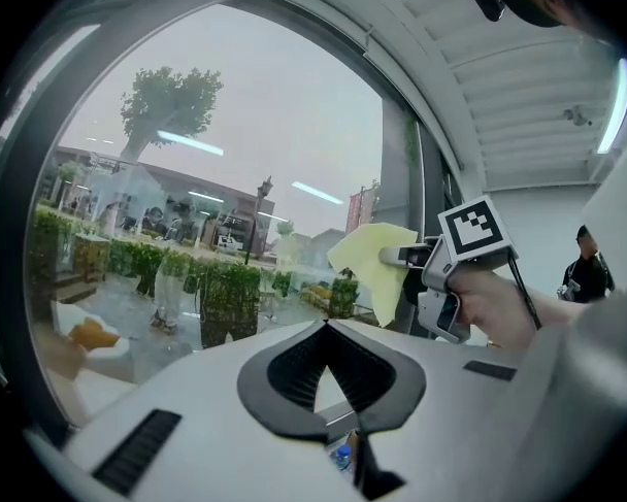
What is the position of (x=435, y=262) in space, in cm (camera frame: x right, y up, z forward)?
(14.8, -1.5, 15.9)

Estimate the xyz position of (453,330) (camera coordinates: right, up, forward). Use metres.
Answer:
(0.170, -0.100, 0.139)

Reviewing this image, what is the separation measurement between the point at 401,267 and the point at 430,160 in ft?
3.823

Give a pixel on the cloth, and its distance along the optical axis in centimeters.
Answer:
(370, 265), 27.6 centimeters

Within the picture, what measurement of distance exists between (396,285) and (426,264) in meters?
0.084

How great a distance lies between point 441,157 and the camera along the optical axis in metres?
0.878

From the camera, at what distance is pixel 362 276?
0.919 feet

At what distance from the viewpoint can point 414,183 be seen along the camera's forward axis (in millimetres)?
931

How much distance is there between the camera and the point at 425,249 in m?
0.184

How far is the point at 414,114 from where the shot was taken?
0.936 m

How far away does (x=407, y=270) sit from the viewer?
22.7 cm

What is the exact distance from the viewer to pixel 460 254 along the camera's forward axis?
0.132 meters

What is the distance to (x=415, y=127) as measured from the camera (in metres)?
0.946
